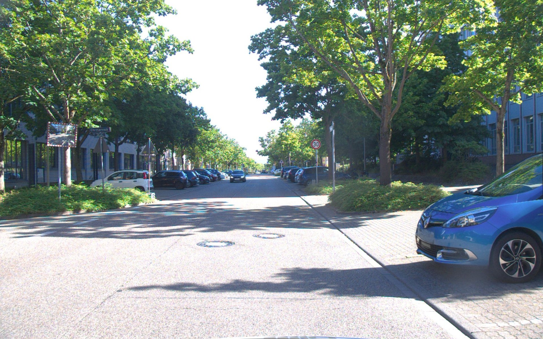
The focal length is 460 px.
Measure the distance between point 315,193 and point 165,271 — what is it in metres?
20.0

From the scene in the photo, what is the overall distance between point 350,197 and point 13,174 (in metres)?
27.9

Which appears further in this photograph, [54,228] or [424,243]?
[54,228]

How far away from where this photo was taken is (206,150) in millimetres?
69650

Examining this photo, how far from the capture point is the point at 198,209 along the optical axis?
59.1 ft

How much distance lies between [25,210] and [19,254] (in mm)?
9396

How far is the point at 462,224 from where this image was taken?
6.18 meters

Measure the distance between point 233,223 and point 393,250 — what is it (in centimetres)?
580

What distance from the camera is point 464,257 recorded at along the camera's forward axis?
6.00 meters

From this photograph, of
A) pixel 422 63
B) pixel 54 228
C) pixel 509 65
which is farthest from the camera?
pixel 422 63

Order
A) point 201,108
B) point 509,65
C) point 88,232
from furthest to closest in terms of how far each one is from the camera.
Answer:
point 201,108 > point 509,65 > point 88,232

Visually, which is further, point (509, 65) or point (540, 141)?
point (540, 141)

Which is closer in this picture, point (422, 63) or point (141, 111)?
point (422, 63)

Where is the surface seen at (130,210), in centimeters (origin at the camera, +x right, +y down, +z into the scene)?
(-573, 166, 1796)

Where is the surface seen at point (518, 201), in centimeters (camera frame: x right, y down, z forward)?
(316, 43, 595)

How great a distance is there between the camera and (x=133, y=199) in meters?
20.9

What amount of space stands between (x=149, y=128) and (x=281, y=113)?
982 centimetres

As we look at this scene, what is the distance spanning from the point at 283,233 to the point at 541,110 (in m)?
30.6

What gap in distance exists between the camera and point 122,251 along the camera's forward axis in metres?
8.66

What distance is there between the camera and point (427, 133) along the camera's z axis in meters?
33.2

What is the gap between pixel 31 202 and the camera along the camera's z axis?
17466 mm

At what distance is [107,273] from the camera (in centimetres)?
680

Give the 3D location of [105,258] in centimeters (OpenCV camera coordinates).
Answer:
(-296, 152, 794)
